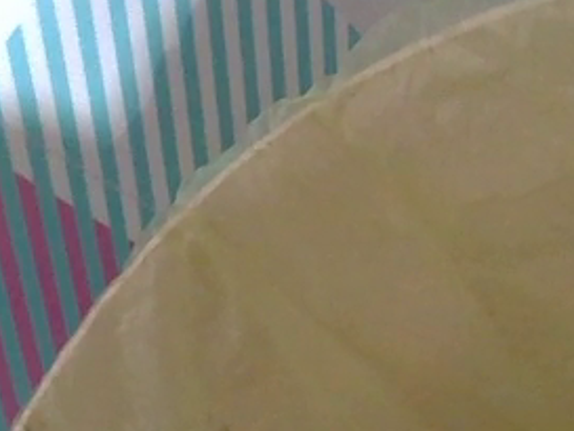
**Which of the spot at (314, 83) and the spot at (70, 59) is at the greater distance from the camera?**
The spot at (314, 83)

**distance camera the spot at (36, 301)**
22.6 centimeters

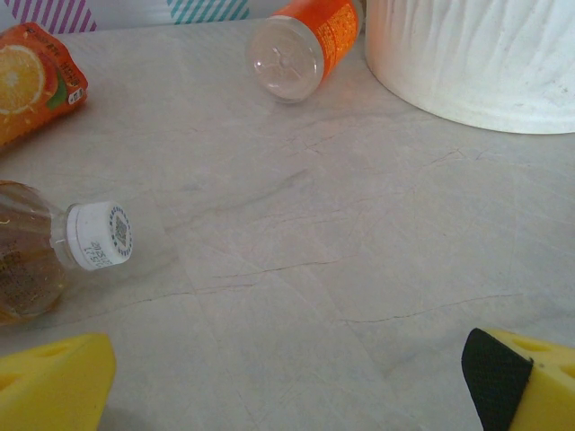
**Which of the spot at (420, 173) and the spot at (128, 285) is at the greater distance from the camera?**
The spot at (420, 173)

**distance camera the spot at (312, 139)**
24.7 centimeters

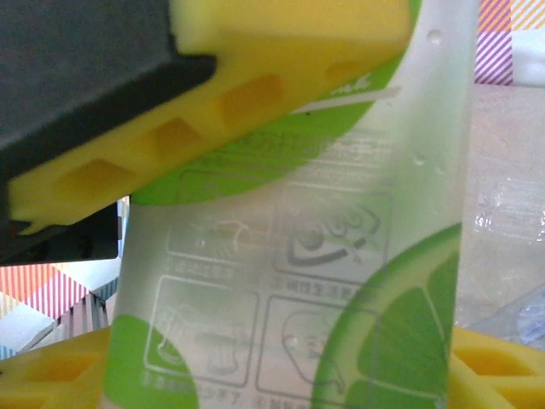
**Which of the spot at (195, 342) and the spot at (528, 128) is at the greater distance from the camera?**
The spot at (528, 128)

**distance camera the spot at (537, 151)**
38.6 centimeters

